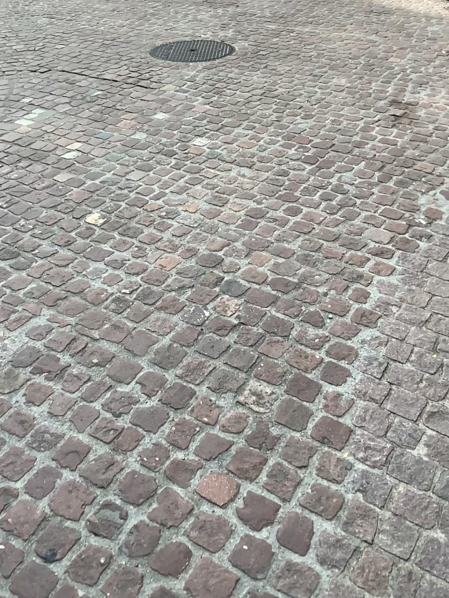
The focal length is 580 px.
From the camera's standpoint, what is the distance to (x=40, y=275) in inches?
91.3

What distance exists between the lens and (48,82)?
4354mm

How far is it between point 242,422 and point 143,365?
397mm

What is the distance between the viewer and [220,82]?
4259 mm

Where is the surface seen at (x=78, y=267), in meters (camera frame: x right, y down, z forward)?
(-0.60, -0.13, 2.36)

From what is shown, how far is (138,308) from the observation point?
2.15 m

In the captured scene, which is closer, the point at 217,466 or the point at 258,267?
the point at 217,466

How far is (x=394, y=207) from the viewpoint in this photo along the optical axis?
2.73 meters

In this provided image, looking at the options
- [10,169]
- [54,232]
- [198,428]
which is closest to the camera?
[198,428]

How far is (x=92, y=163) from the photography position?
3151mm

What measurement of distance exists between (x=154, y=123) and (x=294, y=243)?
63.2 inches

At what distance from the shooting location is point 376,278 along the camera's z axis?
7.52 ft

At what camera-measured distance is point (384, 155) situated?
3.17 metres

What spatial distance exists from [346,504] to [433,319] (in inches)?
33.5

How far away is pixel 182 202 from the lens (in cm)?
278

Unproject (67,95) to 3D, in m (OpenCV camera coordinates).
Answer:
(-1.12, -1.46, 4.08)

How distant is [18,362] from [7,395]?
0.48ft

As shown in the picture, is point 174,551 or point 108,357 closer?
point 174,551

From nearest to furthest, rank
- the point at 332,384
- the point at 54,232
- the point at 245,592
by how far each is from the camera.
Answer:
the point at 245,592 < the point at 332,384 < the point at 54,232

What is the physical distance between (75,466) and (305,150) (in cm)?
225

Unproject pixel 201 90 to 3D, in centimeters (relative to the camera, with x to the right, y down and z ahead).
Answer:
(-17, -150, 412)

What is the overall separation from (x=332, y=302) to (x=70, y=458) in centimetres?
108

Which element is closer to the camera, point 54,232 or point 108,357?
point 108,357
